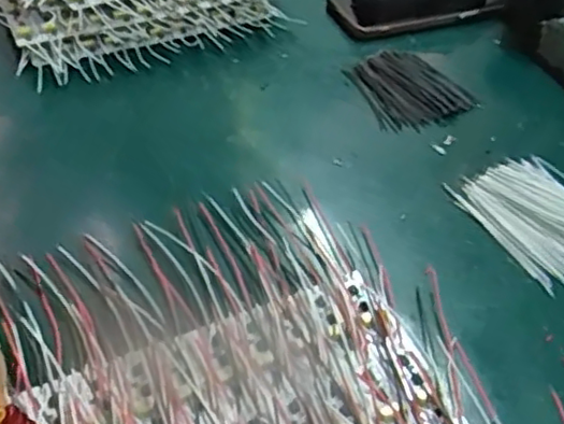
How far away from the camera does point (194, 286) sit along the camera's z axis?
0.341 m

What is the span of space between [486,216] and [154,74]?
0.270 metres

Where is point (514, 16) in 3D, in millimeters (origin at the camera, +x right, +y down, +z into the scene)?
(181, -152, 527)

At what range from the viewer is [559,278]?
0.342 meters

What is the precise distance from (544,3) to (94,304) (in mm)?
383

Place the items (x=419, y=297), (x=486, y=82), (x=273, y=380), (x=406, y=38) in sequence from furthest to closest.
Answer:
(x=406, y=38) → (x=486, y=82) → (x=419, y=297) → (x=273, y=380)

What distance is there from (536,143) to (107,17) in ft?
1.067

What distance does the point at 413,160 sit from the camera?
0.426 meters

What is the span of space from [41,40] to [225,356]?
316 millimetres

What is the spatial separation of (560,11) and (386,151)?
0.182 meters

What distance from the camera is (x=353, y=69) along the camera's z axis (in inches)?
19.96

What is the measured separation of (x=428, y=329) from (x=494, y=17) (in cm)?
32.9

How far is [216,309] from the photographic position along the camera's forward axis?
0.328 meters

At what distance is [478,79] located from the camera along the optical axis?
497 millimetres

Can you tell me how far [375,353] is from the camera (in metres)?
0.310

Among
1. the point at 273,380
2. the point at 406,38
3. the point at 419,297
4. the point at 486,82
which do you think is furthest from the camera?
the point at 406,38

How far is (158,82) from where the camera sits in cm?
50.9

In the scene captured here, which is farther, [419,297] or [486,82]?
[486,82]

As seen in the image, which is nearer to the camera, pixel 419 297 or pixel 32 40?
pixel 419 297

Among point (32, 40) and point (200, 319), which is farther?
point (32, 40)

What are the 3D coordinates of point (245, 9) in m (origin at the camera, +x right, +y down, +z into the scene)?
(-0.029, -0.164, 0.559)

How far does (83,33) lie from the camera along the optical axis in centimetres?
52.5

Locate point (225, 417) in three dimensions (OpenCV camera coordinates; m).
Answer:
(-0.024, 0.086, 0.289)
